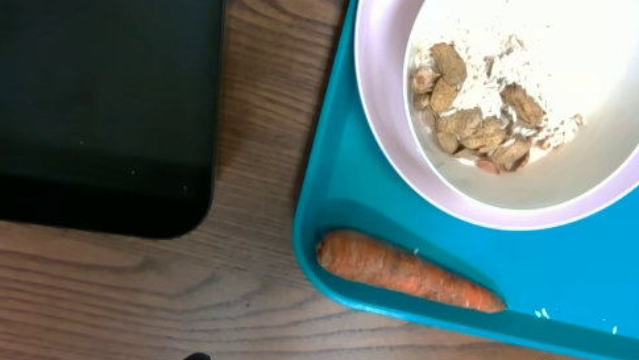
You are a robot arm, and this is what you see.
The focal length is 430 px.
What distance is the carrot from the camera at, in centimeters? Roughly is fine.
It's about 23 centimetres away.
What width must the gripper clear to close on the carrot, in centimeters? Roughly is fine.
That'd be about 2 centimetres.
